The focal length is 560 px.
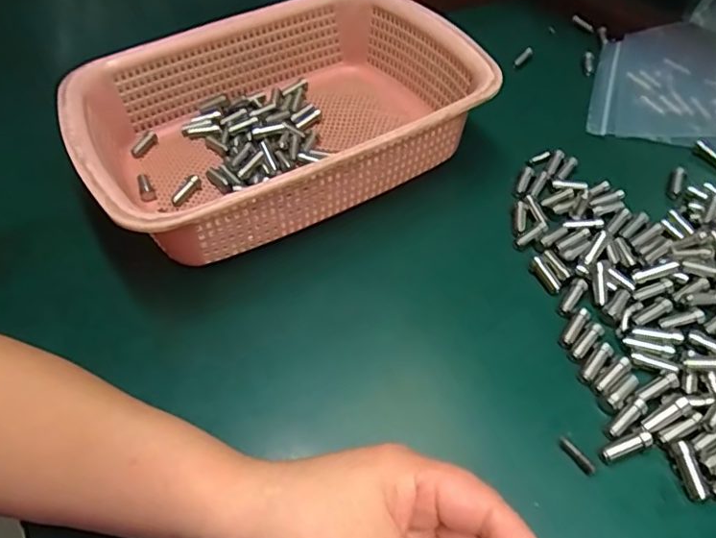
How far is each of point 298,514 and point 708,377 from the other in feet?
0.80

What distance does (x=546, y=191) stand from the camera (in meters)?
0.43

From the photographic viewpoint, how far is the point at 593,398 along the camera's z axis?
1.049 ft

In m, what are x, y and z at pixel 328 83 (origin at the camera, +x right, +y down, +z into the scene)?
(-0.028, -0.174, 0.523)

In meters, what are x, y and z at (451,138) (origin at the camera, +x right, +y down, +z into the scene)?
(0.070, -0.097, 0.419)

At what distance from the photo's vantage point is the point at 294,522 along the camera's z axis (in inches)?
8.37

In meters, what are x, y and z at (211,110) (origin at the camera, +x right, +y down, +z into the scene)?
(-0.130, -0.140, 0.493)

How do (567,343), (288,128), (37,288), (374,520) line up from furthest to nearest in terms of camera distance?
(288,128), (37,288), (567,343), (374,520)

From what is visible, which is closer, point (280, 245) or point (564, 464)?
point (564, 464)

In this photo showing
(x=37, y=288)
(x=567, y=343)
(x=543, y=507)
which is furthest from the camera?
(x=37, y=288)

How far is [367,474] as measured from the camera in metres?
0.23

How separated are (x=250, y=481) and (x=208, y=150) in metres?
0.32

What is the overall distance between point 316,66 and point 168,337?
0.31 m

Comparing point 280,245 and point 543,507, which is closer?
point 543,507

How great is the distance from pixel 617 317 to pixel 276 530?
0.25 meters

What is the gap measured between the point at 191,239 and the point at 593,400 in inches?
10.28

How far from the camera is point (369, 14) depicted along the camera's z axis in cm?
50.8

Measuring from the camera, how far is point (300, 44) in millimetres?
515

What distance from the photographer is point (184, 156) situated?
0.48 m

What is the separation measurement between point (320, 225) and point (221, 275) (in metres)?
0.08

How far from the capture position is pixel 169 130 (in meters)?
0.49

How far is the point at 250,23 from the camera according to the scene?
0.48 m
